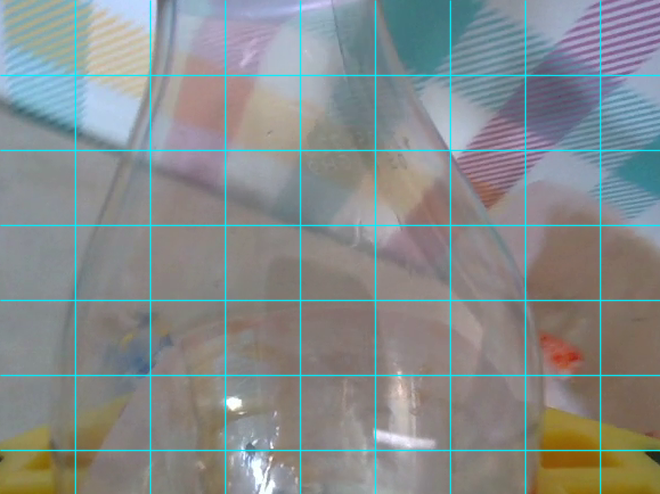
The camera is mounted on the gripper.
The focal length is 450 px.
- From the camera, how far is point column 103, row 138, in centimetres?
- around 56.0cm
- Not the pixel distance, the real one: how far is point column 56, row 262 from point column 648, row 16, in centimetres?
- around 61.6cm
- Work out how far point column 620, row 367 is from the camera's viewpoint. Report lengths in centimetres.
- around 39.6cm
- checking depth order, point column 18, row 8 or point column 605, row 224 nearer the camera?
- point column 605, row 224
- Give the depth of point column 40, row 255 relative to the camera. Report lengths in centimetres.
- around 43.8cm
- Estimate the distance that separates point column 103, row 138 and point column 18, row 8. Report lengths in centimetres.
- around 16.0cm
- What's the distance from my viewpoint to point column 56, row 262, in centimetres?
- around 44.1cm
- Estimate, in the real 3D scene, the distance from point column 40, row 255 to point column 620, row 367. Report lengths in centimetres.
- around 55.4cm
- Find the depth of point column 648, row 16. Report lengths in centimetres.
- around 41.5cm
